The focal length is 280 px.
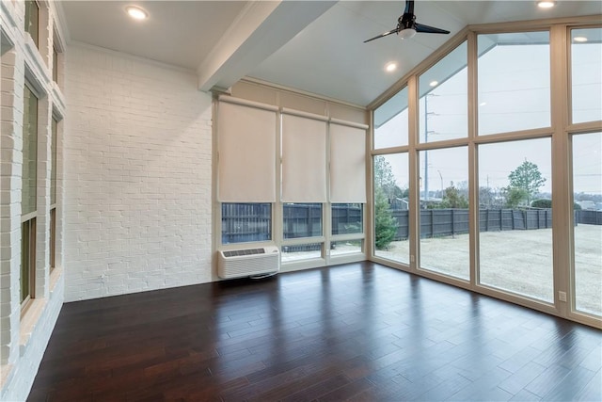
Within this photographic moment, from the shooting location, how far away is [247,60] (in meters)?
3.28

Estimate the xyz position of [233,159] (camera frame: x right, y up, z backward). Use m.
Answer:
(-1.05, 0.64, -4.37)

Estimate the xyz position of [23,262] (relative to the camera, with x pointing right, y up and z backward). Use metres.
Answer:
(-2.04, -0.45, -2.06)

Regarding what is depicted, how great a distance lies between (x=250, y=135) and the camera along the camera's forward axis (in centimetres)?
449

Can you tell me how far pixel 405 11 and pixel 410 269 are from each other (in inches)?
151

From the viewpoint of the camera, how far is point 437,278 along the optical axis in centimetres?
447

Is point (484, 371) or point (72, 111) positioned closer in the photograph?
point (484, 371)

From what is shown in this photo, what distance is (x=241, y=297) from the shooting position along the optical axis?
3.68 m

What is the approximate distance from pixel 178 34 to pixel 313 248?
12.7 ft

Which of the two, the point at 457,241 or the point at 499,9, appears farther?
the point at 457,241

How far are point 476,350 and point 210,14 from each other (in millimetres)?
4100

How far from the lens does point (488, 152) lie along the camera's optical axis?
4.00 meters

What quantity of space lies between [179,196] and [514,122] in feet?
15.3

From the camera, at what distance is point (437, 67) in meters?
4.60

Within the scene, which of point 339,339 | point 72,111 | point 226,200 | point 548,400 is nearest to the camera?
point 548,400

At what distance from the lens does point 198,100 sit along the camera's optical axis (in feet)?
13.6

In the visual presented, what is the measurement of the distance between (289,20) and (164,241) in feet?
10.4

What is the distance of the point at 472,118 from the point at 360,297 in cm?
303

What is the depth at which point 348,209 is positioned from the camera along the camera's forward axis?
5.70 meters

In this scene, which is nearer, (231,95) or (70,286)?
(70,286)

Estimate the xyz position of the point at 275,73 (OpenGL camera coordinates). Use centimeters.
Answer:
(-41, 200, -443)

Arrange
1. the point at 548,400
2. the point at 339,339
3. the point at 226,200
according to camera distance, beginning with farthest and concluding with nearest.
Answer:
the point at 226,200, the point at 339,339, the point at 548,400

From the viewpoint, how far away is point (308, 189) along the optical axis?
16.7 feet
